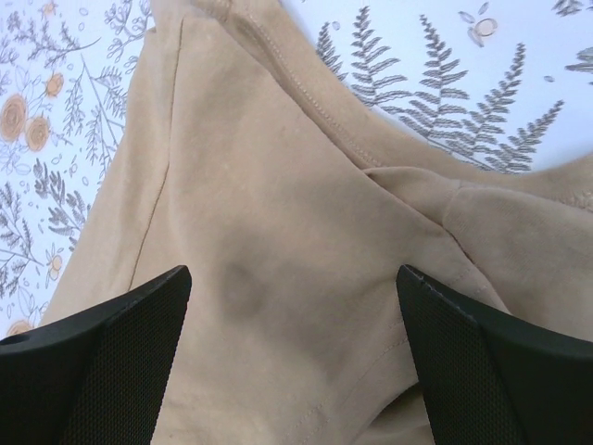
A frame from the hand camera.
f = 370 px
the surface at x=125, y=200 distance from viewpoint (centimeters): 21.1
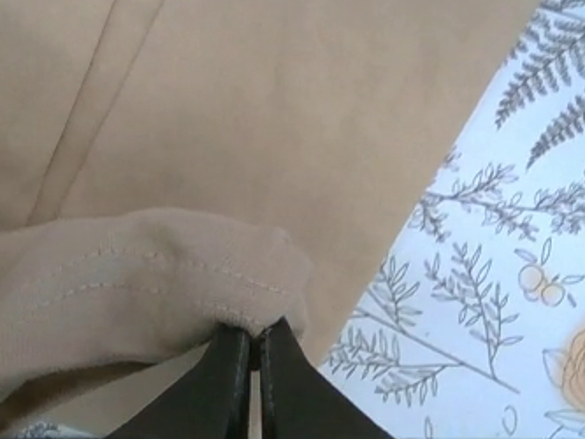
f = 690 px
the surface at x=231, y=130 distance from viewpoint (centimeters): 23.3
